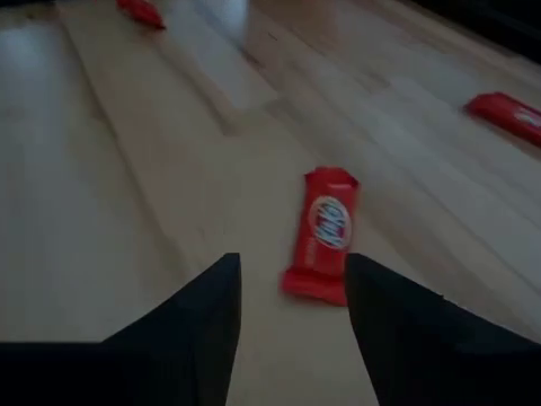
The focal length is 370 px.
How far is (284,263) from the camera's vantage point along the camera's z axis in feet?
0.664

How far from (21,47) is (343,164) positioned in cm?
33.7

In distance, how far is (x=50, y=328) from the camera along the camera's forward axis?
6.80 inches

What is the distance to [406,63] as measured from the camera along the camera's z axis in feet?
1.163

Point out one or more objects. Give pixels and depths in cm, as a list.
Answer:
- red bar (324,235): 20.2 cm

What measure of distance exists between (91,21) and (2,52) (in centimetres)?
9.6

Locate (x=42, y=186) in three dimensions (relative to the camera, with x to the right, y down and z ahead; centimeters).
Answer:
(-14.8, -1.1, 23.3)

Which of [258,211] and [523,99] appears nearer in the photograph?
[258,211]

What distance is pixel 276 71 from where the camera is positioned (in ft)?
1.105

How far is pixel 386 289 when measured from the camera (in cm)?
8.0

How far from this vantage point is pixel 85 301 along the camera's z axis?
0.183 metres

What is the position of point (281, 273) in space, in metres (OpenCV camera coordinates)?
(0.006, 0.038, 0.198)

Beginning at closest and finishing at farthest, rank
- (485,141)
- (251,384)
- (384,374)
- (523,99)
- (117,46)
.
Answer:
(384,374) → (251,384) → (485,141) → (523,99) → (117,46)

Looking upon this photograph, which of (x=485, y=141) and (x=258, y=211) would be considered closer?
(x=258, y=211)

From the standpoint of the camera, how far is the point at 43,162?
24.8 cm

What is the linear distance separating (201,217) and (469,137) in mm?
211

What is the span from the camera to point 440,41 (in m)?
0.389

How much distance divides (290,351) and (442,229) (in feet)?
0.391
